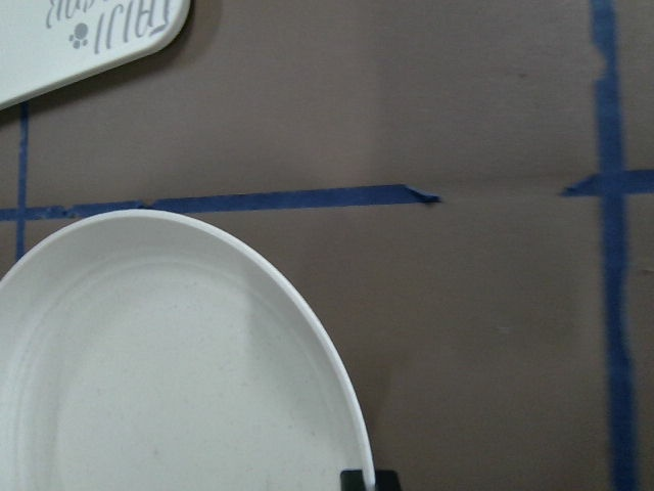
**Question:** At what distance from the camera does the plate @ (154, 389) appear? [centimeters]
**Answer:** It's 21.2 cm away.

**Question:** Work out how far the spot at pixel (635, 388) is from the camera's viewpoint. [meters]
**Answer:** Approximately 0.197 m.

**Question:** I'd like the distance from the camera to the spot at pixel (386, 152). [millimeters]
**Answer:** 244 mm, roughly.

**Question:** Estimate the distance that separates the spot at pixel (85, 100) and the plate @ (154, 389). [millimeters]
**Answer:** Roughly 230 mm.

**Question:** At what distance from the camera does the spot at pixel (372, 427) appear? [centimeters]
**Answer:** Its depth is about 24.1 cm.

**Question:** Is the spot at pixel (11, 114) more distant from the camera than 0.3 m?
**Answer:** yes

